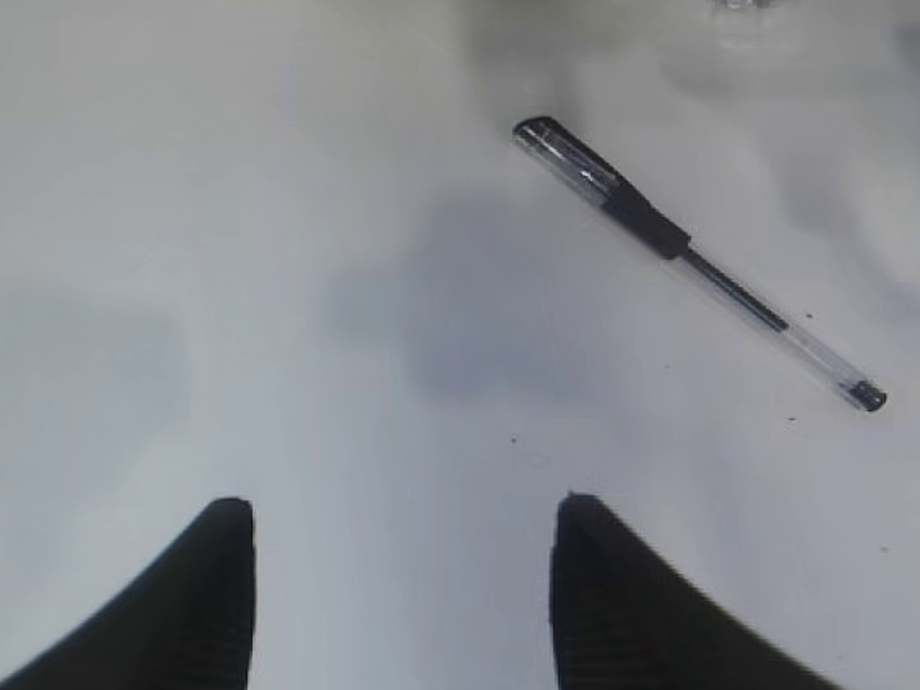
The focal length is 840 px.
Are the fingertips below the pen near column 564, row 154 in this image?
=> yes
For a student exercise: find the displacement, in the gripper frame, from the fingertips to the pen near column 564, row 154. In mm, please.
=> 55 millimeters to the right, 29 millimeters up, 183 millimeters forward
